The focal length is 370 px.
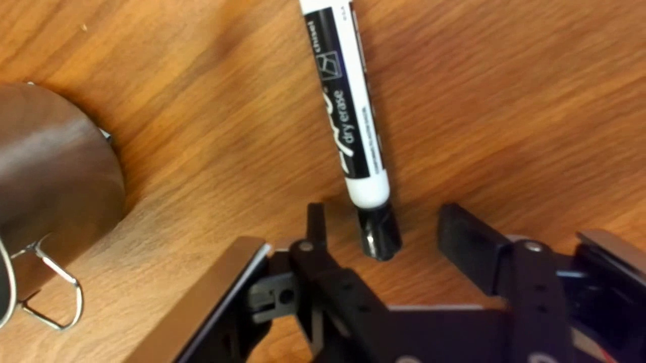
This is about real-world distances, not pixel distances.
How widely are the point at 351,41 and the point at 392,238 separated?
0.287ft

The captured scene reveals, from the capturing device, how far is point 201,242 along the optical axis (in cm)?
21.0

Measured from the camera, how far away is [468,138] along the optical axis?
160mm

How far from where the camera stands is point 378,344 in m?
0.074

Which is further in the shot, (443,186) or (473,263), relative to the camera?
(443,186)

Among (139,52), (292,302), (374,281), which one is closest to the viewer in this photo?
(292,302)

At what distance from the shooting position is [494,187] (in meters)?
0.167

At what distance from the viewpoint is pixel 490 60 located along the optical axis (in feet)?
0.481

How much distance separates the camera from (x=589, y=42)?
0.138 meters

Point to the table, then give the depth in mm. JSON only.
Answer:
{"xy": [530, 126], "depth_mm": 154}

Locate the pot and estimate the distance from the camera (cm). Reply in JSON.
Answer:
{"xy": [56, 161], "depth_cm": 15.6}

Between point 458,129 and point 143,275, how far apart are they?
0.200 metres

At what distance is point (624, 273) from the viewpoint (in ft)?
0.333

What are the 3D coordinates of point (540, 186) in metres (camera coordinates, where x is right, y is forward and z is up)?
(0.095, 0.163, -0.002)

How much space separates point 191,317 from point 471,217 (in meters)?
0.112

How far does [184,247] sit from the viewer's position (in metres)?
0.214

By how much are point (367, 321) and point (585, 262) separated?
7.8 cm

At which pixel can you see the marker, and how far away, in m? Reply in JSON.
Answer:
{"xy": [352, 119], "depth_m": 0.147}

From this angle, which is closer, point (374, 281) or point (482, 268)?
point (482, 268)

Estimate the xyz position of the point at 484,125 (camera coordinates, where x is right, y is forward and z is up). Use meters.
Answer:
(0.068, 0.157, 0.024)
